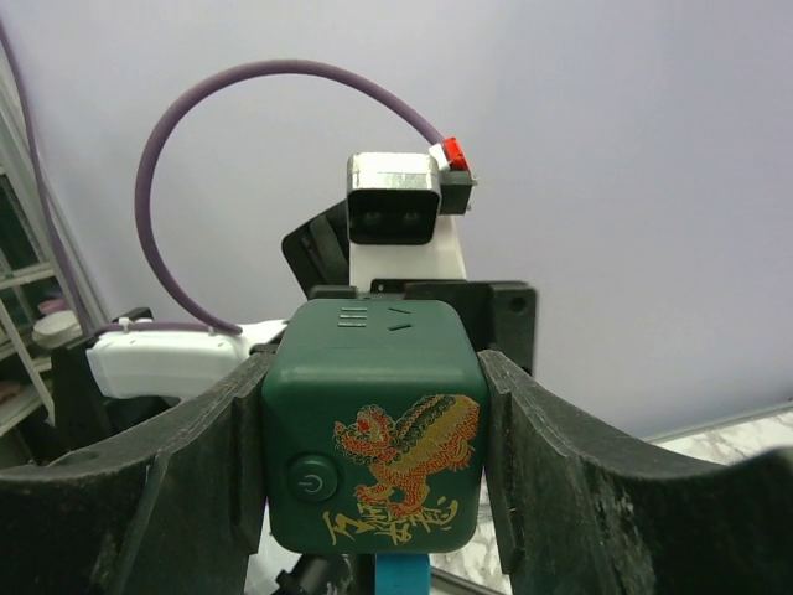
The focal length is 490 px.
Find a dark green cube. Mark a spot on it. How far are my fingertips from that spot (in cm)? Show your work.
Where the fingertips would meet: pixel (379, 364), depth ≈ 14.9 cm
Dark green cube: pixel (376, 389), depth ≈ 11.3 cm
Ahead = object depth − fingertip depth = 11.3 − 14.9 = -3.6 cm
Right of the fingertips ≈ 0.1 cm
Down from the fingertips ≈ 0.1 cm
Total distance = √(ahead² + right² + down²) = √((-3.6)² + 0.1² + 0.1²) = 3.6 cm
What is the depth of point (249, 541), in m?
0.11
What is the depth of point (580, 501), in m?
0.07
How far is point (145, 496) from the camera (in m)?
0.07
